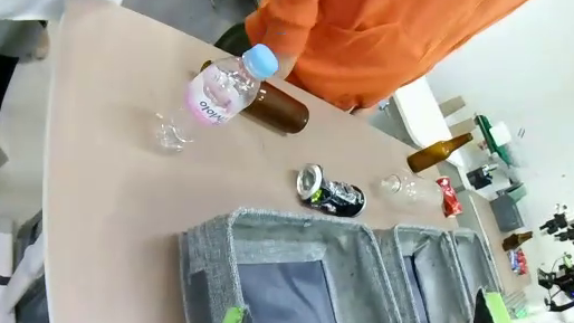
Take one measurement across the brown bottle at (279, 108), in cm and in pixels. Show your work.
Actual size ≈ 5.6 cm
Edge pixels: (269, 126), (288, 95)
Apparent size = sqrt((288 - 269)^2 + (126 - 95)^2) = 36 px
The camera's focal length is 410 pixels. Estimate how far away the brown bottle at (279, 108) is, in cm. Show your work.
Distance from the camera = focal length * actual size / apparent size = 410 * 5.6 / 36 = 63.8 cm
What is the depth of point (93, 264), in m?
0.336
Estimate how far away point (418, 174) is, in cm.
112.1
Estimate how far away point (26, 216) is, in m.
1.043
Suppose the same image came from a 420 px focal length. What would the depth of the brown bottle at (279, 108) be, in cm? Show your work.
Distance from the camera = focal length * actual size / apparent size = 420 * 5.6 / 36 = 65.3 cm
